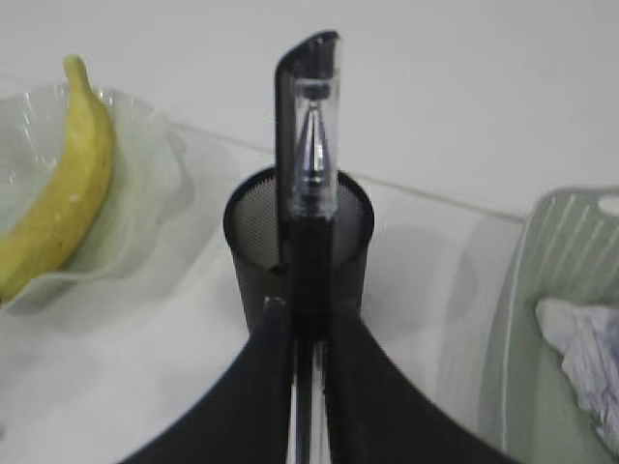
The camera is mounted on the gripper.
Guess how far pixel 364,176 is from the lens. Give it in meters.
Estimated at 0.424 meters.
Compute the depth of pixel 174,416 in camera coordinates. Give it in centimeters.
The camera is 29.2 centimeters from pixel 174,416.
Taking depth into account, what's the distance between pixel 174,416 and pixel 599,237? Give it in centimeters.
roughly 28.6 centimeters
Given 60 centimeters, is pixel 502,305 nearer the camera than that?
Yes.
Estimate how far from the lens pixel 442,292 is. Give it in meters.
The depth is 0.344 meters.
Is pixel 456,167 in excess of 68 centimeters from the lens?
No.
